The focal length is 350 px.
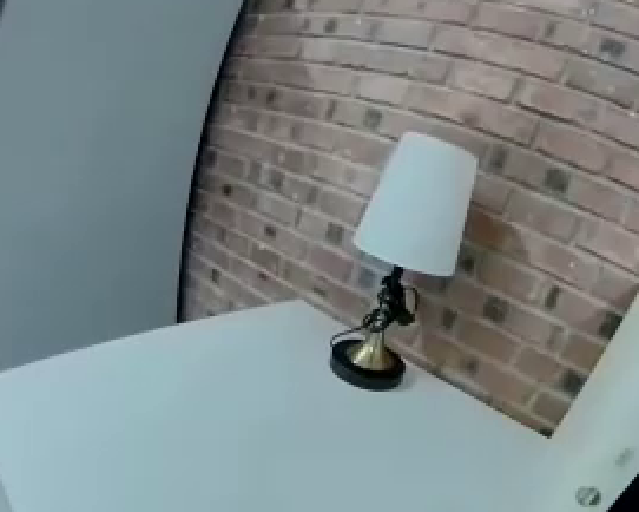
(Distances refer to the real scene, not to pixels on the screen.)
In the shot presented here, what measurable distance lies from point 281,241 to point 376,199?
1.322 ft

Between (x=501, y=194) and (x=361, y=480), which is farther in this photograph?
(x=501, y=194)

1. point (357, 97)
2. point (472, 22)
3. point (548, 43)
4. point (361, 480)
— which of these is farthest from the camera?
point (357, 97)

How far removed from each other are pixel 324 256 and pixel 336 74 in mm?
382

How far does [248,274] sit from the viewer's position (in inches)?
37.90

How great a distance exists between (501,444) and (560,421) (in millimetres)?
137

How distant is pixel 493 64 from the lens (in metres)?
0.546

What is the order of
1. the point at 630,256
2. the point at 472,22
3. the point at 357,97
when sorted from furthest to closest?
the point at 357,97 > the point at 472,22 > the point at 630,256

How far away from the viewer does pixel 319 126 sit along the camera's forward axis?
0.791 m

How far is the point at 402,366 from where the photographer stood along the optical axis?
586 millimetres

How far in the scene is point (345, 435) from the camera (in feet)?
1.421

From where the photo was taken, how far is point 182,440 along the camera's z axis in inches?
15.20

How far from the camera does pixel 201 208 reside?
1084mm

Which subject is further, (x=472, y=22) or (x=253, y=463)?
(x=472, y=22)

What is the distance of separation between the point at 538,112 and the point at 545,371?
441 mm

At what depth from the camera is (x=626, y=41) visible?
0.401 meters

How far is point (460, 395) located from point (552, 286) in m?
0.259

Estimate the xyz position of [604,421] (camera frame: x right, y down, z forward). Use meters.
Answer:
(0.276, 0.159, 0.247)

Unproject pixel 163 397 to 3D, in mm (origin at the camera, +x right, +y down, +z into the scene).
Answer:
(-207, 167, 450)

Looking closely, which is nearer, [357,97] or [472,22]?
[472,22]

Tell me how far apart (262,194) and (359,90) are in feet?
1.087

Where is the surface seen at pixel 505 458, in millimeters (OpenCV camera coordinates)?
(257, 297, 412)

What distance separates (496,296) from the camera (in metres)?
0.548
